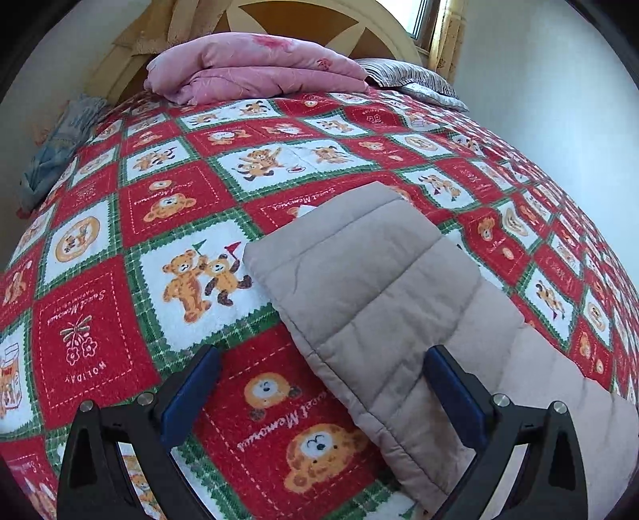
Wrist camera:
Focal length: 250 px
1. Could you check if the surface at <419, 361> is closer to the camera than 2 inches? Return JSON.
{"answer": false}
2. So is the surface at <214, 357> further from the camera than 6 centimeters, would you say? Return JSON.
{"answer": true}
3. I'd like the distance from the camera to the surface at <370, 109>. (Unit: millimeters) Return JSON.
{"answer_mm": 356}
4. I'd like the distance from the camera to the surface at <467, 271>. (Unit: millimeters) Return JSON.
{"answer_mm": 146}
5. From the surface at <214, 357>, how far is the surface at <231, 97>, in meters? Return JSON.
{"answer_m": 0.463}
